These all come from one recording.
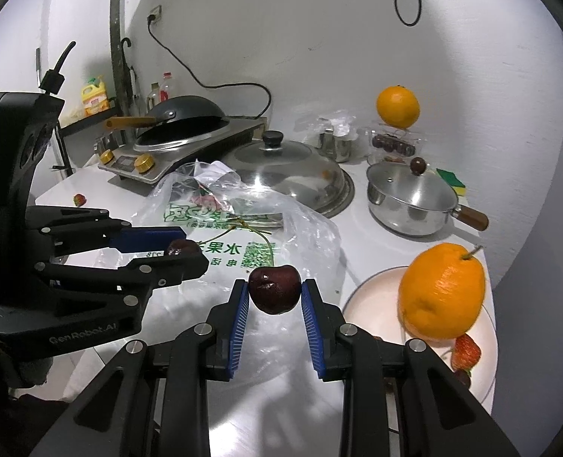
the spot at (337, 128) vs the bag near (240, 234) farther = the spot at (337, 128)
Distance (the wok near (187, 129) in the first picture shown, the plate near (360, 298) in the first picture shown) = 53.4 cm
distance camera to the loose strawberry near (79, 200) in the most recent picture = 41.9 cm
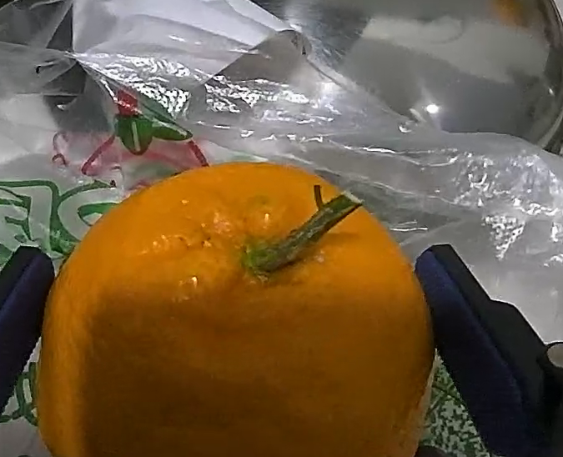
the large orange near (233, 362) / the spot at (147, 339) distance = 1.4 cm
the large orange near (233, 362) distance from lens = 8.1 cm
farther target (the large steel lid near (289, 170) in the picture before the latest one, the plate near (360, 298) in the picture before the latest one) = the large steel lid
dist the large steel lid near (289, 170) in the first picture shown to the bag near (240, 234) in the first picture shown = 13.7 cm
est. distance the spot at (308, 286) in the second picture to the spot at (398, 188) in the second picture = 6.4 cm
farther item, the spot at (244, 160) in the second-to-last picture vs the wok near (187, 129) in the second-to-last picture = the wok near (187, 129) in the second-to-last picture
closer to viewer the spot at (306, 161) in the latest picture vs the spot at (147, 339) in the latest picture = the spot at (147, 339) in the latest picture
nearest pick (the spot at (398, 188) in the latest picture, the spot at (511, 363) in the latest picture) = the spot at (511, 363) in the latest picture
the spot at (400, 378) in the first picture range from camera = 5.9 cm
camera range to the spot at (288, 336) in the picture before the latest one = 20.2 cm
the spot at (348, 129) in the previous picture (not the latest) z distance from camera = 47.9 cm
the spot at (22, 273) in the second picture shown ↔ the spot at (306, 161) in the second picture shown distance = 8.4 cm
